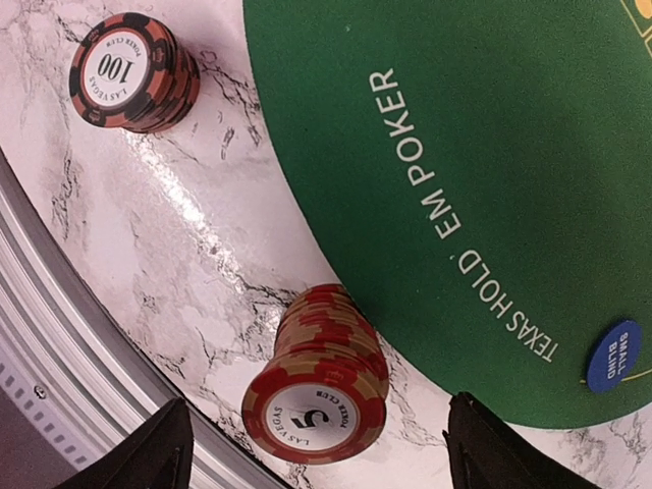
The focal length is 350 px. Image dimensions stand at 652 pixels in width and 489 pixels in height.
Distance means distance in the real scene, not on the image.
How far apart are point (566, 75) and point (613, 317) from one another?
0.133 metres

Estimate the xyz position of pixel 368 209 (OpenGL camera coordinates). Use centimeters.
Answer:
(1.9, 1.3, -13.5)

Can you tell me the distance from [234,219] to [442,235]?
8.4 centimetres

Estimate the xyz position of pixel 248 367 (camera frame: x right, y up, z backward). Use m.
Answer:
(-0.032, -0.058, -0.154)

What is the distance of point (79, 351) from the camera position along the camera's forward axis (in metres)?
0.156

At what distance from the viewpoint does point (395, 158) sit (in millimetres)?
131

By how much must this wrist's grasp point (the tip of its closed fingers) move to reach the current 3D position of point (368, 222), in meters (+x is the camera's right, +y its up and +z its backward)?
(0.018, 0.059, -0.042)

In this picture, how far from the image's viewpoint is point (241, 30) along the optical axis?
12.2cm

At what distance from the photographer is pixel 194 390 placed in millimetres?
158

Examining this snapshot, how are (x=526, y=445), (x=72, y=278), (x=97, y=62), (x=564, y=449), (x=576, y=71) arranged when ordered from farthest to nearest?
(x=564, y=449) → (x=72, y=278) → (x=576, y=71) → (x=97, y=62) → (x=526, y=445)

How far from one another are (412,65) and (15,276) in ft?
0.750

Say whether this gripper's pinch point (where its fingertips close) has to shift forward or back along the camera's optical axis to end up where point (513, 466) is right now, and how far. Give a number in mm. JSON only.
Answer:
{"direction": "back", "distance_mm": 37}

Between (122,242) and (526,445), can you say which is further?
(122,242)

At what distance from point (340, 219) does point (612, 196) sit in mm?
140

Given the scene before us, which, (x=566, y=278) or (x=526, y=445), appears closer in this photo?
(x=526, y=445)

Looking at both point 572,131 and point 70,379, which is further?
point 70,379

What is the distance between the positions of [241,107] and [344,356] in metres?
0.099

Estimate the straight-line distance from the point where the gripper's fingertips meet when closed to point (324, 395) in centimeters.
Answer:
1.3

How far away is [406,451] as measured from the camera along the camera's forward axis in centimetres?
16.6

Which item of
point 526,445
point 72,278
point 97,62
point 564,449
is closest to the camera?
point 526,445

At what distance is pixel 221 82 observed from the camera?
0.416 feet

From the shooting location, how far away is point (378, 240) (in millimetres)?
137

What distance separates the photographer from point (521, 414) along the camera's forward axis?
0.159 metres

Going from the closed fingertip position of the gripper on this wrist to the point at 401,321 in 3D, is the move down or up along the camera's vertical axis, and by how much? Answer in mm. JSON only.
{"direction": "up", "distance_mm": 18}

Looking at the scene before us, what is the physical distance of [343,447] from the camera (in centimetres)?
9.1

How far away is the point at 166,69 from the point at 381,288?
113 mm

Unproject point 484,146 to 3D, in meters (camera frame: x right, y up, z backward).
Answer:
(0.068, 0.039, -0.129)
